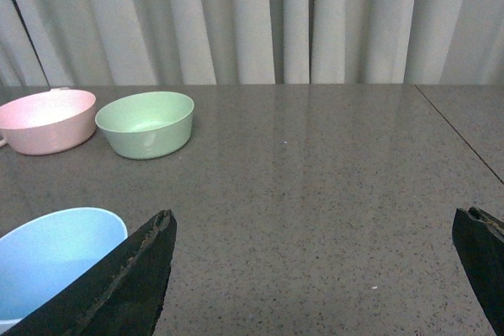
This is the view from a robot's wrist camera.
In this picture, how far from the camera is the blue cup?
22.0cm

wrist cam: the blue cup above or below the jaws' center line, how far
10.4cm down

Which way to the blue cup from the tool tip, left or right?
left

